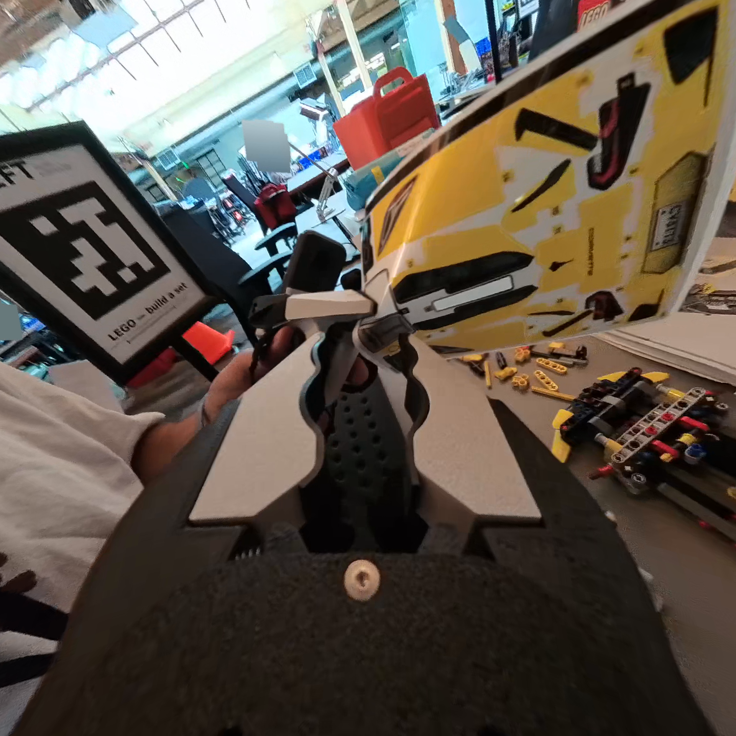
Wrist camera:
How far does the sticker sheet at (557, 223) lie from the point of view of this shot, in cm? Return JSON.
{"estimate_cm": 10.5}

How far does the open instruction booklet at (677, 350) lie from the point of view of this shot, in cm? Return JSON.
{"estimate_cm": 26.5}

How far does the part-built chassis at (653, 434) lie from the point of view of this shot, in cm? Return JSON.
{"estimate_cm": 21.6}

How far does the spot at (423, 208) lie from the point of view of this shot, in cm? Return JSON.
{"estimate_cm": 11.4}

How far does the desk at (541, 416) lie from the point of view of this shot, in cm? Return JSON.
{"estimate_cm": 29.2}

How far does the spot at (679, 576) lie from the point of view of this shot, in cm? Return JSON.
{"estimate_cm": 18.3}

